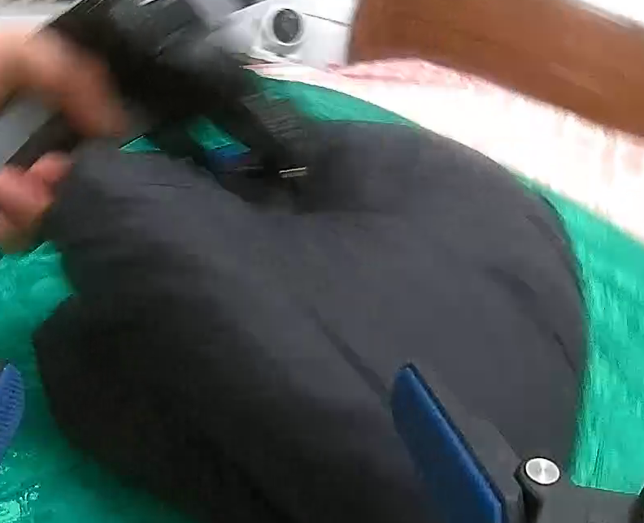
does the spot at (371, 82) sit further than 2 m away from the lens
nope
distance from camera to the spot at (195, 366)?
0.16 m
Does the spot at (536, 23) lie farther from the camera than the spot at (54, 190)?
yep
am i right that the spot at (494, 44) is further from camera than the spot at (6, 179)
yep
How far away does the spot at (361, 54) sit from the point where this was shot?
1.94 m
